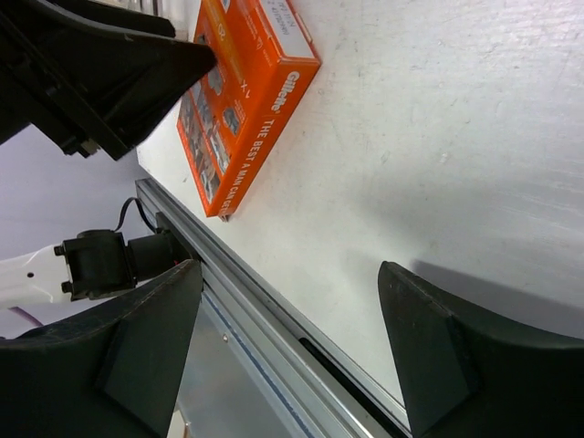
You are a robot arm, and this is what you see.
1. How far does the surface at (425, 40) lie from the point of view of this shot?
12.7 cm
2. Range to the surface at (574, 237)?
9.9 cm
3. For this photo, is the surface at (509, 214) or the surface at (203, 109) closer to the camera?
the surface at (509, 214)
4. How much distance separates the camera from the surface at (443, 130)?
12.7 cm
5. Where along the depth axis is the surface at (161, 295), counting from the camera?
10.5 cm
